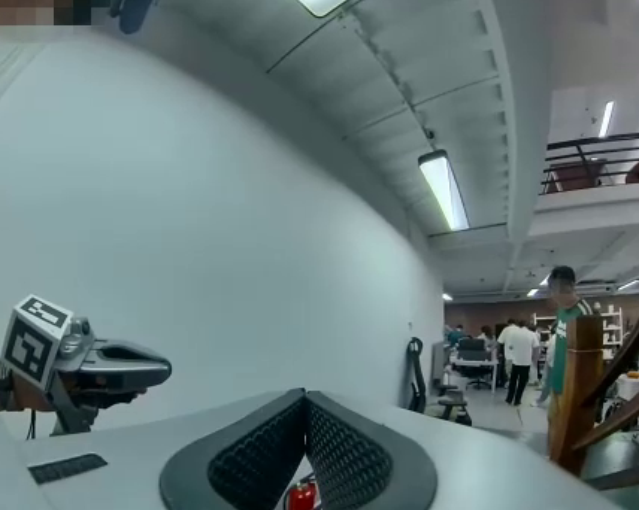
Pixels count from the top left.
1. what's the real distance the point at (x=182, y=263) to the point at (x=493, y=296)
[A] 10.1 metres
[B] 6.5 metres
B
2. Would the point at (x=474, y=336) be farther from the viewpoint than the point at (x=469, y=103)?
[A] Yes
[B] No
A
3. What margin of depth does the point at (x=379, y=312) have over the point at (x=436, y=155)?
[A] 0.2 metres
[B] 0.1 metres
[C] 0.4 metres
C
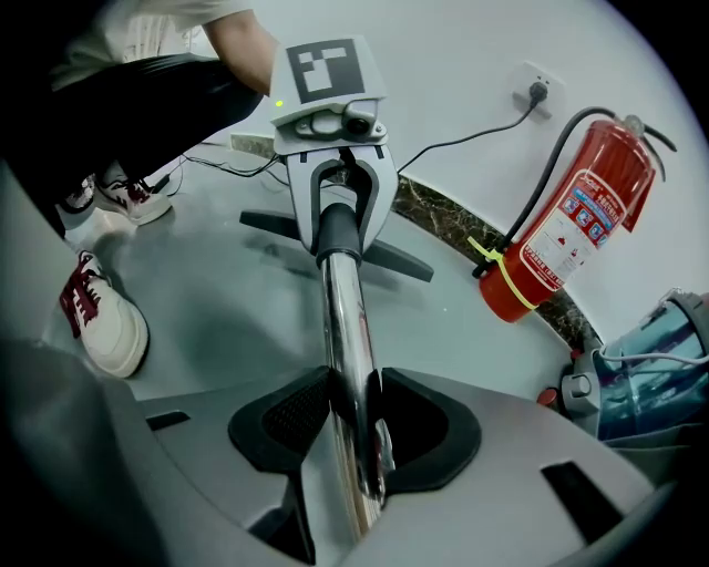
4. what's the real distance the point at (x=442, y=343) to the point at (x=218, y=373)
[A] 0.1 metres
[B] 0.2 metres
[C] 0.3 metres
C
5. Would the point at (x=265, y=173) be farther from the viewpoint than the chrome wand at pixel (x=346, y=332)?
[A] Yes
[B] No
A
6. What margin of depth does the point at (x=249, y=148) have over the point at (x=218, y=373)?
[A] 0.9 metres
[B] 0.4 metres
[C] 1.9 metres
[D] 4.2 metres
B
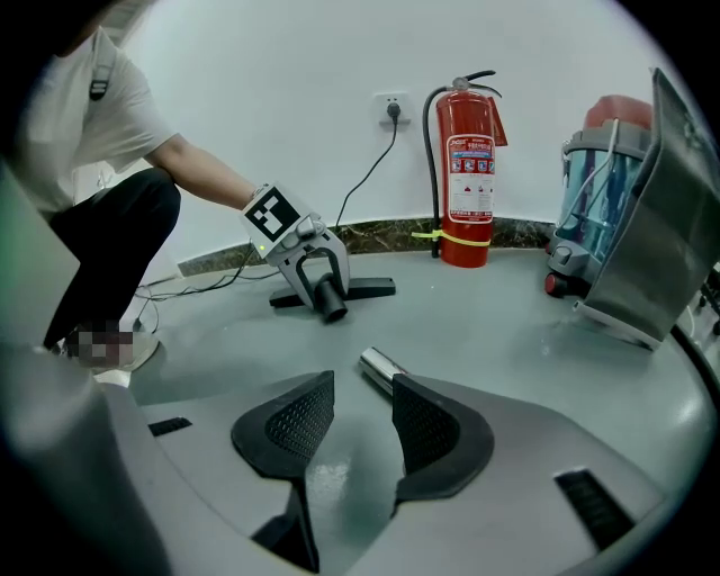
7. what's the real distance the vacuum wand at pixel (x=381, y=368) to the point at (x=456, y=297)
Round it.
0.2 metres
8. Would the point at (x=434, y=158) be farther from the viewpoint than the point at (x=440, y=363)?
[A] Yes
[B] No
A
